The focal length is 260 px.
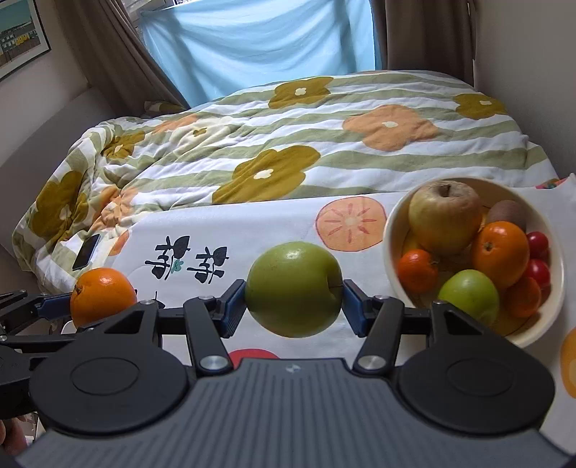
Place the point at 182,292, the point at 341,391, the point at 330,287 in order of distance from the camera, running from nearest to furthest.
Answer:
the point at 341,391, the point at 330,287, the point at 182,292

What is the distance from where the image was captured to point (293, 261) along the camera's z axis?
0.119 meters

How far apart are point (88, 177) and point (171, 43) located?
0.974 metres

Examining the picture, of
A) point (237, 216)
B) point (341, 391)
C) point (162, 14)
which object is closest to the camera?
point (341, 391)

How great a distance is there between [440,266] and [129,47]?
5.659 ft

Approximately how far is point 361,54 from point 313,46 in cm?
26.9

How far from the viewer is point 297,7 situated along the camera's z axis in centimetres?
107.8

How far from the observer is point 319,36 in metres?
1.189

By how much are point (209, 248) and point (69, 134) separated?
4.355 ft

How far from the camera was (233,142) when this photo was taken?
2.947 feet

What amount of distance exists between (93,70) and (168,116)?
0.709 m

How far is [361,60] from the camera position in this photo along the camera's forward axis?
4.175ft

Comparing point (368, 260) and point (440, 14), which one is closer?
point (368, 260)

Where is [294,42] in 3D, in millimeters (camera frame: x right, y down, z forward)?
(19, -968, 1222)

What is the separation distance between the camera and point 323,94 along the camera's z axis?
0.978m

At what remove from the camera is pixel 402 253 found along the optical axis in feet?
0.794

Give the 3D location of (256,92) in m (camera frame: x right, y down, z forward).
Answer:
(-0.155, -0.583, 1.116)

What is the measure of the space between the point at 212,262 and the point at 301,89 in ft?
3.158

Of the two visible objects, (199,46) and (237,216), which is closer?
(237,216)

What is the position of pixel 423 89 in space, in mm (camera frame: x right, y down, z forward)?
(515, -511, 859)

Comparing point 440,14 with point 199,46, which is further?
point 199,46

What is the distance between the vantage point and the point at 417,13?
87.9 centimetres

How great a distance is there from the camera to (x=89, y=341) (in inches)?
2.07
